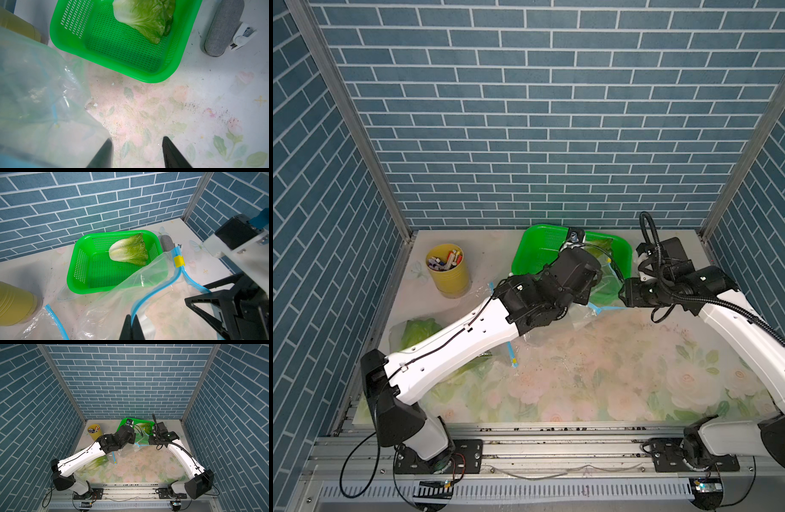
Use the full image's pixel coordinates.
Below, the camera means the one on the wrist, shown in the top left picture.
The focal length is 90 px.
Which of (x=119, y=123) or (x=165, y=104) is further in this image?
(x=119, y=123)

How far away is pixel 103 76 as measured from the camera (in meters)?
0.343

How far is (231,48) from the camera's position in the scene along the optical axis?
26.3 centimetres

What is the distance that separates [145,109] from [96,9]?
0.384 m

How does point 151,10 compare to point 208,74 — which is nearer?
point 151,10

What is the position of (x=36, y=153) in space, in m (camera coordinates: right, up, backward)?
(-0.386, -0.240, -0.365)

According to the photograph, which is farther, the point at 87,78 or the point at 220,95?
the point at 87,78

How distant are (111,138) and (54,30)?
354 millimetres

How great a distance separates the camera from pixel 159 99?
0.298 metres

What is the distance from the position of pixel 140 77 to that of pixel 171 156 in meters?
0.165

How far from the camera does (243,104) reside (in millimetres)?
256

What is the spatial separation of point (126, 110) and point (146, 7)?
0.273m

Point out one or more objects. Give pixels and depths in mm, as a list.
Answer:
- chinese cabbages (143,17): 246 mm
- grey cylinder (222,27): 249 mm

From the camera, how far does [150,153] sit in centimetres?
28.9

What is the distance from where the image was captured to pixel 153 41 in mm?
285

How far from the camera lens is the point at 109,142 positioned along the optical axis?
0.286 feet

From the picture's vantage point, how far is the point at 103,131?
0.323m

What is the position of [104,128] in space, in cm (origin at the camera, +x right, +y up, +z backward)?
(-10.6, -13.2, -32.3)
